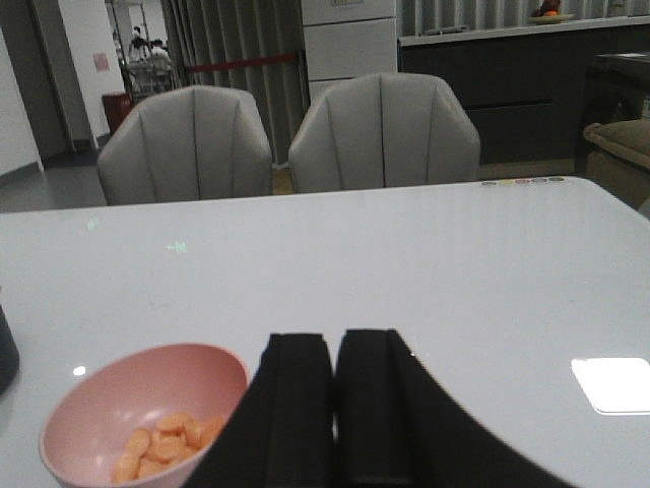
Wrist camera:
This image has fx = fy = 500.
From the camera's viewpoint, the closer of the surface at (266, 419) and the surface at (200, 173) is the surface at (266, 419).
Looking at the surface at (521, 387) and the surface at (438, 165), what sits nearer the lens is the surface at (521, 387).
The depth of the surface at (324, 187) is 1279 mm.
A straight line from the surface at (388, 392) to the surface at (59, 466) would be 296 mm long.
